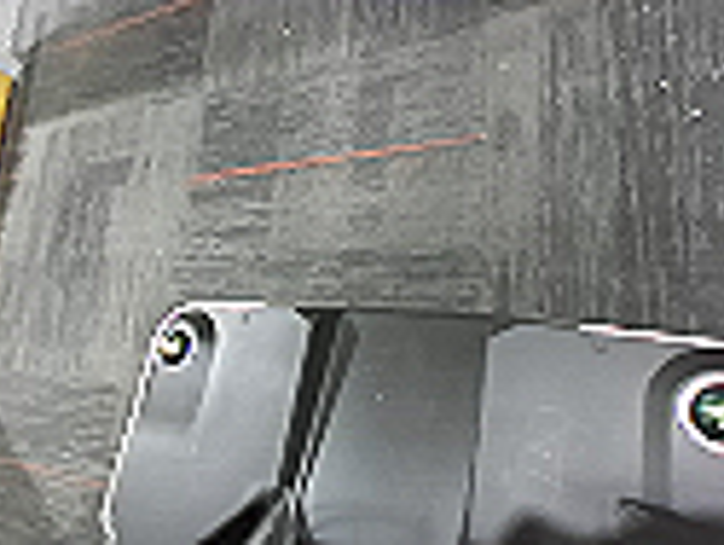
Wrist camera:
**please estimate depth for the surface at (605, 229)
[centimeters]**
66.5 centimeters

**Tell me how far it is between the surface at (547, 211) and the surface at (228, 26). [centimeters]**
80.2 centimeters

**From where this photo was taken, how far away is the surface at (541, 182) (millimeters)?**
718 millimeters

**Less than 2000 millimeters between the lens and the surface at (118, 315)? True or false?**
true

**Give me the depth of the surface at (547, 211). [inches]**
27.8 inches

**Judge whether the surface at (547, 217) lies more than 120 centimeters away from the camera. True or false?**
false

